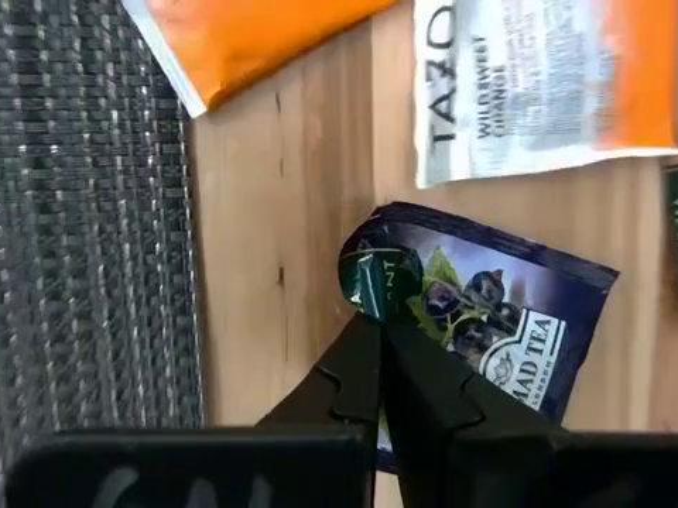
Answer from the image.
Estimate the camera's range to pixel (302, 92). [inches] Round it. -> The depth is 4 inches.
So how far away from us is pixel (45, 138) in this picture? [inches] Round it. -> Maybe 4 inches.
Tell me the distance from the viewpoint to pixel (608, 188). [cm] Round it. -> Maybe 13 centimetres.
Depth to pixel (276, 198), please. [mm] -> 113 millimetres, roughly.
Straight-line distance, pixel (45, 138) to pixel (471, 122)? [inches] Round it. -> It's about 4 inches.
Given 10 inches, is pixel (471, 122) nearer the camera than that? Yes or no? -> Yes.
